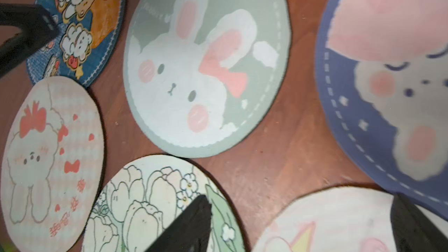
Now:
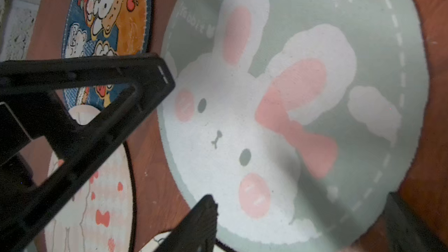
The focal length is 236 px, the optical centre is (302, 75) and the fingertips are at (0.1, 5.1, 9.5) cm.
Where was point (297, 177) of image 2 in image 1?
[224, 100]
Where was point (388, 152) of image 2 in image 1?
[272, 74]
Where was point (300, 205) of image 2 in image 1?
[226, 115]
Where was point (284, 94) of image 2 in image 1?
[217, 52]
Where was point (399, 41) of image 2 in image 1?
[277, 16]
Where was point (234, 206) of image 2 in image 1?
[184, 129]
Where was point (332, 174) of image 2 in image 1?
[244, 93]
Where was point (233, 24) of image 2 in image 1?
[184, 12]
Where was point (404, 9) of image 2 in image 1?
out of view
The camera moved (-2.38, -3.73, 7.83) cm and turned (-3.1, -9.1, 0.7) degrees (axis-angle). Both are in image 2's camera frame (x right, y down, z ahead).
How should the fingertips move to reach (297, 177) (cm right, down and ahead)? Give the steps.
Match in image 1: (224, 100)
Lens distortion: small
With the camera's turn undone = (224, 100) rotated by (3.1, 9.1, -0.7) degrees = (264, 87)
Parallax in y = 87 - 177 = -90 px
Pixels from centre = 87 - 75 = 12 px
Depth = (focal length * move down - pixels from centre * move ahead) / parallax = (236 * (-3.73) - 12 * 7.83) / (-90) = (-880.28 - 93.96) / (-90) = -974.24 / (-90) = 10.8 cm
Right of the camera ~ -0.3 cm
Down from the camera ~ 4.4 cm
From the fingertips = (right, down, depth) - fingertips = (-0.3, 4.4, 10.8) - (0.1, 5.1, 9.5) = (-0.4, -0.7, 1.3) cm
Is that point where the fingertips would close? maybe
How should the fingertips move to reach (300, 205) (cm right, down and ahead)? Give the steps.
Match in image 1: (226, 115)
Lens distortion: small
With the camera's turn undone = (226, 115) rotated by (3.1, 9.1, -0.7) degrees = (266, 101)
Parallax in y = 101 - 205 = -104 px
Pixels from centre = 101 - 75 = 26 px
Depth = (focal length * move down - pixels from centre * move ahead) / parallax = (236 * (-3.73) - 26 * 7.83) / (-104) = (-880.28 - 203.58) / (-104) = -1083.86 / (-104) = 10.4 cm
Right of the camera ~ -0.1 cm
Down from the camera ~ 5.4 cm
From the fingertips = (right, down, depth) - fingertips = (-0.1, 5.4, 10.4) - (0.1, 5.1, 9.5) = (-0.2, 0.3, 0.9) cm
Is that point where the fingertips would close? maybe
